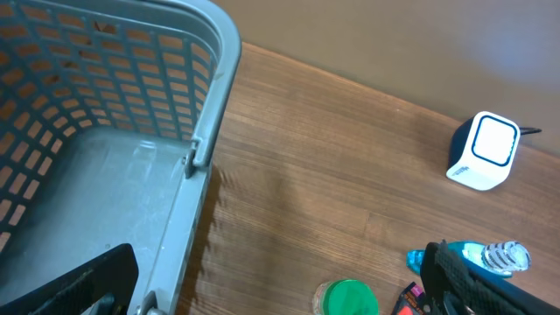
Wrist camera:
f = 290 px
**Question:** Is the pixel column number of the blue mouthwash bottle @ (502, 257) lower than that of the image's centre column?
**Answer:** no

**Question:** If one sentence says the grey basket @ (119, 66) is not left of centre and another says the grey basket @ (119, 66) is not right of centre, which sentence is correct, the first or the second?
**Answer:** the second

